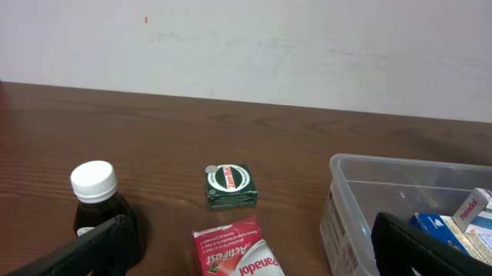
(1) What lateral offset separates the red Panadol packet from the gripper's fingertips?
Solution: left: 0.5 inches
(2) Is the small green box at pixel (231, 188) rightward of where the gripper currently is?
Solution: no
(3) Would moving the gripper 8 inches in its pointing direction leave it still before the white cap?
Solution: no
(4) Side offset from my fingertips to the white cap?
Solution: left: 4.7 inches
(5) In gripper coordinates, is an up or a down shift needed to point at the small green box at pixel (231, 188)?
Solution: down
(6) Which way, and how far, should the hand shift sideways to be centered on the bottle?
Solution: left: 4.5 inches
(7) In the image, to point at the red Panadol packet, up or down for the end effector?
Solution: down
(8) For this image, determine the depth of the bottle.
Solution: around 7.8 inches
